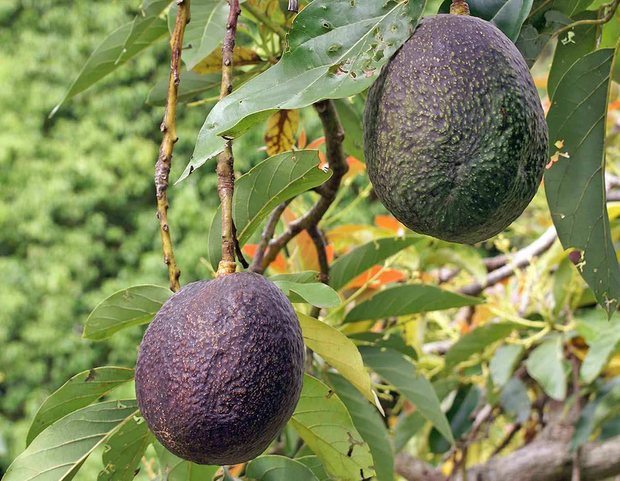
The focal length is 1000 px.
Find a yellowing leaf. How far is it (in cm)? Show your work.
Pixel: (217, 60)
Edges: (191, 68), (257, 53)
Size in pixels = √((257 − 191)² + (68 − 53)²) = 68 px
Physical size ≈ 4.3 cm
Distance from the camera = focal length × physical size ÷ size in pixels = 1000 × 4.3 ÷ 68 = 63.2 cm
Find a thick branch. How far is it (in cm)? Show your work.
Pixel: (325, 188)
Edges: (263, 269), (335, 107)
Size in pixels = √((335 − 263)² + (269 − 107)²) = 177 px
Physical size ≈ 10.8 cm
Distance from the camera = focal length × physical size ÷ size in pixels = 1000 × 10.8 ÷ 177 = 61.0 cm
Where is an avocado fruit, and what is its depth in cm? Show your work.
Pixel: (455, 131)
Edges: (453, 16), (456, 241)
Size in pixels = √((456 − 453)² + (241 − 16)²) = 225 px
Physical size ≈ 10.2 cm
Distance from the camera = focal length × physical size ÷ size in pixels = 1000 × 10.2 ÷ 225 = 45.3 cm
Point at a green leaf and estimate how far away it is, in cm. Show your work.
Pixel: (408, 303)
Edges: (349, 311), (480, 300)
Size in pixels = √((480 − 349)² + (311 − 300)²) = 131 px
Physical size ≈ 8.9 cm
Distance from the camera = focal length × physical size ÷ size in pixels = 1000 × 8.9 ÷ 131 = 67.9 cm
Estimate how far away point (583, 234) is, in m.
0.525
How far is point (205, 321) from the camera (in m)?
0.443
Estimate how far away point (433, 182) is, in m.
0.451
